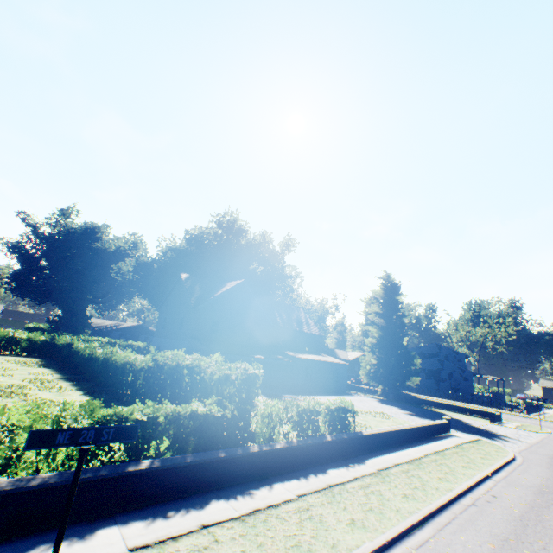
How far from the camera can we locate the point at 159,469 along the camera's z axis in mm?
6145

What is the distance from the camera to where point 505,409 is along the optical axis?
124ft

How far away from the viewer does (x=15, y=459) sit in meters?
5.73

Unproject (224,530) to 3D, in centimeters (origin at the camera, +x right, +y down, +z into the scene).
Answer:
(-100, 487, 530)

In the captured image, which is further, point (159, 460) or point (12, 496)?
point (159, 460)

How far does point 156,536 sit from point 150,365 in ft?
31.5

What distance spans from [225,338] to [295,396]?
986cm

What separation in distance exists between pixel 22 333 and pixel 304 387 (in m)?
30.3

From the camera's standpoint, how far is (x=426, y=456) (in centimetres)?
1182

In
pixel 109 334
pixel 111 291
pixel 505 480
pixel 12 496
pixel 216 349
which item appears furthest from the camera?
pixel 111 291

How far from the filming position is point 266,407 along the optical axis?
9.18m

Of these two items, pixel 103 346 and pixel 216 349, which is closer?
pixel 103 346

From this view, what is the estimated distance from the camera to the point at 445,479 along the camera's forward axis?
9445mm

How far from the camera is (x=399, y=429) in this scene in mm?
13406

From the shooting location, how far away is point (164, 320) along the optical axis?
3406 centimetres

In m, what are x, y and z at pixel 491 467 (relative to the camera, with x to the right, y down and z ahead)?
(8.91, 7.94, 11.48)

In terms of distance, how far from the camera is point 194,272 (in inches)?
1655

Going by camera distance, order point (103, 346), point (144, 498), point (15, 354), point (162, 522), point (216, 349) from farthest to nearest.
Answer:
point (15, 354) → point (216, 349) → point (103, 346) → point (144, 498) → point (162, 522)

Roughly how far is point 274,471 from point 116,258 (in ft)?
186

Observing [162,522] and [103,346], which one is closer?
[162,522]

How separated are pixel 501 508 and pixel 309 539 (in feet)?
22.2

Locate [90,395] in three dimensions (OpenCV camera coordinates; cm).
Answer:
(-1017, 649, 1510)

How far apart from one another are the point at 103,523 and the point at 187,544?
1.67 m
